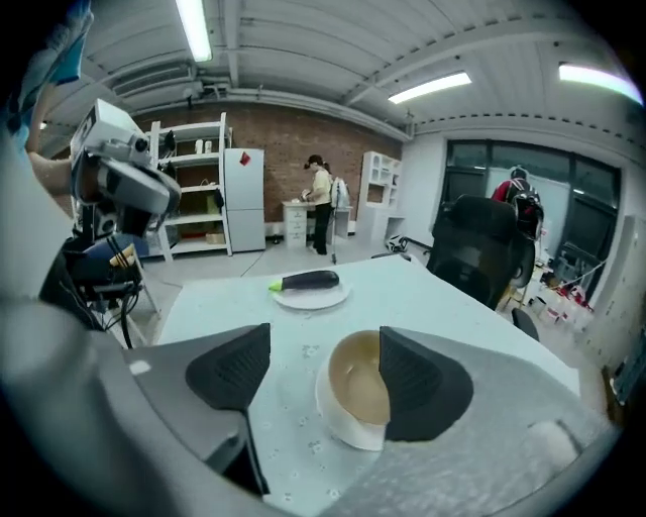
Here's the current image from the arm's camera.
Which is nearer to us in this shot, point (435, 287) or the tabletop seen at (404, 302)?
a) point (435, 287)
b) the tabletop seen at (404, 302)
b
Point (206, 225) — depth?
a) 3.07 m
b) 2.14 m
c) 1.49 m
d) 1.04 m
b
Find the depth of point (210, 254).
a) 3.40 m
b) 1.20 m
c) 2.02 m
c
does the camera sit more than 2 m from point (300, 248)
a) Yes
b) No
a
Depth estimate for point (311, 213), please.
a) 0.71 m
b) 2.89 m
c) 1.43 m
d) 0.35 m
b
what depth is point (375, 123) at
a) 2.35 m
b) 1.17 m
a
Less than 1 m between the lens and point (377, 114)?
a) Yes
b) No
b
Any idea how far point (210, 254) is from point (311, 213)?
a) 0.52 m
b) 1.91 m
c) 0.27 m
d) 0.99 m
b
